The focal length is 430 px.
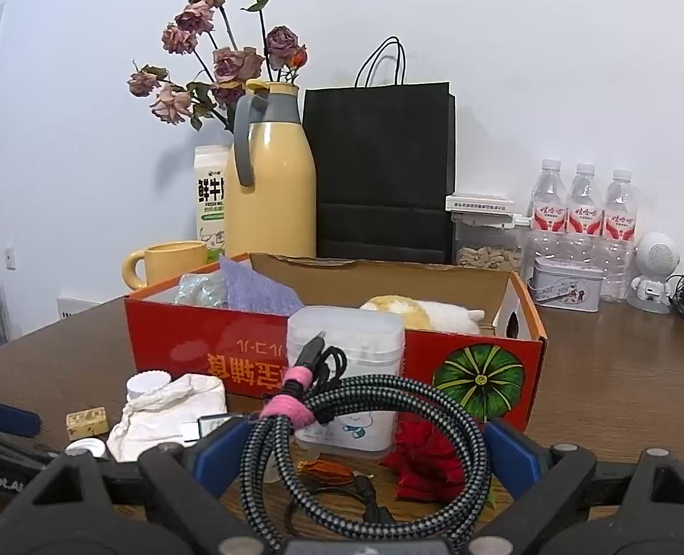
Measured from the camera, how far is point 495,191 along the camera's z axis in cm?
69.6

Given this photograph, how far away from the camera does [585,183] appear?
0.61 meters

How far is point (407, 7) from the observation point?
676 mm

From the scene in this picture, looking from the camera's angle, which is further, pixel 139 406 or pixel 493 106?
pixel 493 106

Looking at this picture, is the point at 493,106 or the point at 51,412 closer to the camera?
the point at 51,412

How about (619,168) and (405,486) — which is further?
(619,168)

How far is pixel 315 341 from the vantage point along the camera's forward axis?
167 mm

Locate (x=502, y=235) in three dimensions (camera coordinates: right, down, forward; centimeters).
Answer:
(23.3, -6.5, 58.9)

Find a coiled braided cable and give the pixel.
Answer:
[367,448]

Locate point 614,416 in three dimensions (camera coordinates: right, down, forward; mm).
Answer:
(212, 104, 268)

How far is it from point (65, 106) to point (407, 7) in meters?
1.03

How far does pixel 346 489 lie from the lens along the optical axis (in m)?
0.21

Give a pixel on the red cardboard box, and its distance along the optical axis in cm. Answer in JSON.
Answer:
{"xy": [419, 356], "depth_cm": 25.8}

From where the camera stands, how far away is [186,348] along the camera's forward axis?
0.32 metres

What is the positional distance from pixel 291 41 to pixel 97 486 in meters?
0.66

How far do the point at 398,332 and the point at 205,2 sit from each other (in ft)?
2.13

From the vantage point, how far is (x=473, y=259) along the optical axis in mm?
606

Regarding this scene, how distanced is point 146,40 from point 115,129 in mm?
252

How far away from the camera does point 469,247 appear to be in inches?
24.40

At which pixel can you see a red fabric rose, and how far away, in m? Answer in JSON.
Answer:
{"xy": [427, 460], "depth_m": 0.197}
